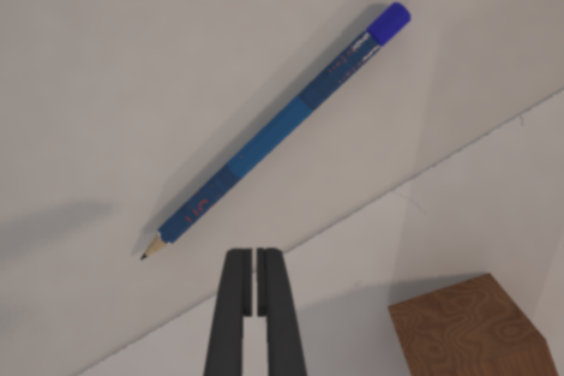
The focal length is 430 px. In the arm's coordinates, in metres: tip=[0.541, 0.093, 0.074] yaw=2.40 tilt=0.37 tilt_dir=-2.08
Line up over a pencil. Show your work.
Pencil: at (282, 124)
Going straight down, the gripper lands at: (265, 191)
Gap right in the image ≈ 0.006 m
Gap up in the image ≈ 0.030 m
Image right, in the arm's axes = (cos(yaw), sin(yaw)) = (cos(2.40), sin(2.40)) = (-0.737, 0.675)
Image up, in the arm's axes = (-sin(yaw), cos(yaw)) = (-0.675, -0.737)
Move = gap right × image right + gap up × image up = 0.006 × (-0.737, 0.675) + 0.030 × (-0.675, -0.737) = (-0.025, -0.018) m
Goal = tip + move = (0.541, 0.093) + (-0.025, -0.018) = (0.516, 0.075) m
Distance to move = √((-0.025)² + (-0.018)²) = 0.031 m
Lined up already (within 0.02 m)? 0.031 ≥ 0.02, so no
